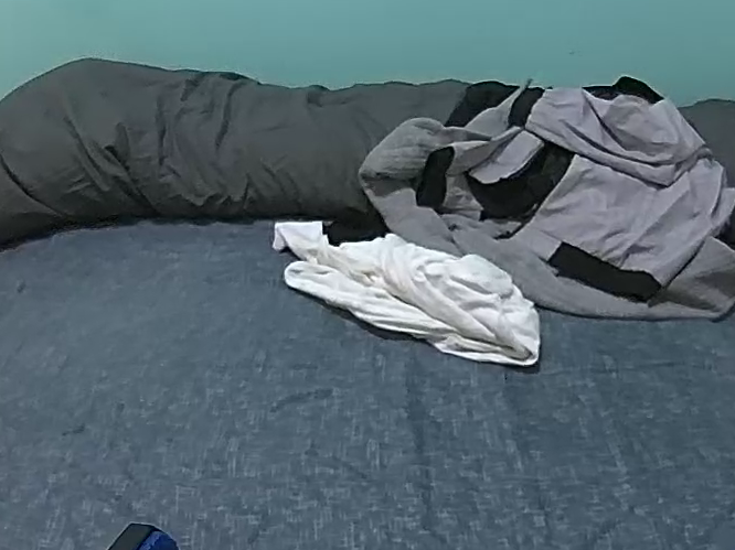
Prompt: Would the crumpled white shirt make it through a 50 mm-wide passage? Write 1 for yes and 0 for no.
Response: 0

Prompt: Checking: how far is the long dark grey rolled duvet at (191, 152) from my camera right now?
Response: 996 mm

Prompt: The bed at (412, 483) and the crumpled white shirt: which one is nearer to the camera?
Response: The bed

